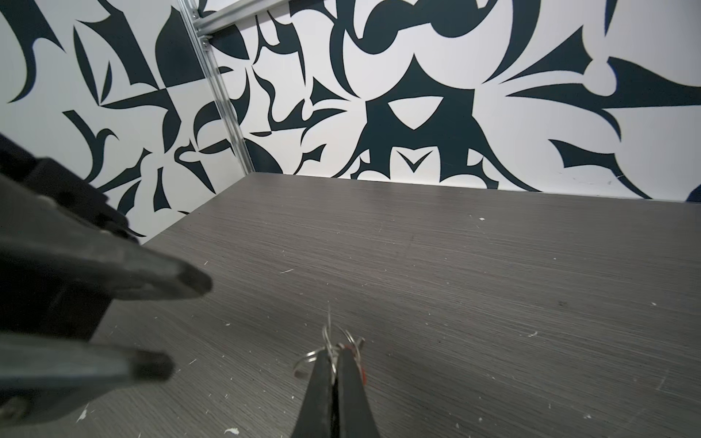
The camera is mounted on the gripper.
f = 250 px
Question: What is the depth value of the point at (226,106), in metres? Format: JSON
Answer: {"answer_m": 0.770}

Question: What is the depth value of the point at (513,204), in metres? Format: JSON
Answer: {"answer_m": 0.467}

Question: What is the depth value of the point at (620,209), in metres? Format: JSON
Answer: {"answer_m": 0.399}

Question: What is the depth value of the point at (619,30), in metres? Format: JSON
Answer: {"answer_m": 0.348}

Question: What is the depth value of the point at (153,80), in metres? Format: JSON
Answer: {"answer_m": 0.626}

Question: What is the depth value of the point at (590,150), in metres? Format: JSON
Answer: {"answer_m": 0.428}

